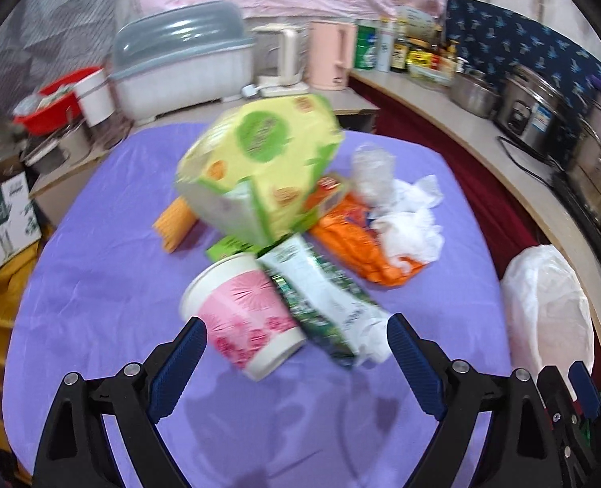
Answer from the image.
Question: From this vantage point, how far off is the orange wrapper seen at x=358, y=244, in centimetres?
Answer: The camera is separated from the orange wrapper seen at x=358, y=244 by 25.4 cm.

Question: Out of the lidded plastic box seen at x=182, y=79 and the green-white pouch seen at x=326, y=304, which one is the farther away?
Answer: Of the lidded plastic box seen at x=182, y=79 and the green-white pouch seen at x=326, y=304, the more distant from the viewpoint is the lidded plastic box.

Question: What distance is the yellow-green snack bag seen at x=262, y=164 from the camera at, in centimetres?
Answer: From the viewpoint of this photo, the yellow-green snack bag seen at x=262, y=164 is 19.6 cm away.

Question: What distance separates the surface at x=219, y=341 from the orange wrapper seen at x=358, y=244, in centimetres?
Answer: In the real scene, the surface at x=219, y=341 and the orange wrapper seen at x=358, y=244 are separated by 16.6 cm, point to point.

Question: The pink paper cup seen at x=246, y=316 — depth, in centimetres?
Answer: The depth at the pink paper cup seen at x=246, y=316 is 16.2 cm.

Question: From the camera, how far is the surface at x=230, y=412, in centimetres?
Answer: The surface at x=230, y=412 lies at roughly 16.2 cm from the camera.

